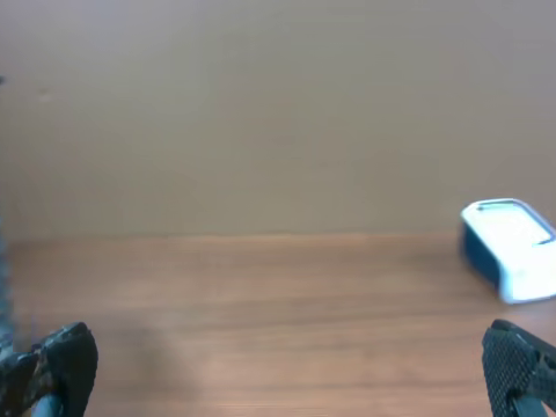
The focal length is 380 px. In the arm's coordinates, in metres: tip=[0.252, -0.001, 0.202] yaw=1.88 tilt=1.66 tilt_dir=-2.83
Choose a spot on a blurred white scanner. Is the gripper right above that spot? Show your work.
Blurred white scanner: at (518, 248)
Spot straight below the gripper: below the picture
Error right in the picture ≈ 0.274 m
Error up in the picture ≈ 0.323 m
Picture right, in the arm's axes = (cos(yaw), sin(yaw)) = (cos(1.88), sin(1.88)) = (-0.304, 0.953)
Picture up, in the arm's axes = (-sin(yaw), cos(yaw)) = (-0.953, -0.304)
Move = error right × picture right + error up × picture up = 0.274 × (-0.304, 0.953) + 0.323 × (-0.953, -0.304) = (-0.391, 0.163) m
New position = tip + move = (0.252, -0.001) + (-0.391, 0.163) = (-0.139, 0.162) m
Distance to move = √((-0.391)² + 0.163²) = 0.424 m
Lined up (within 0.02 m)? 0.424 ≥ 0.02, so no
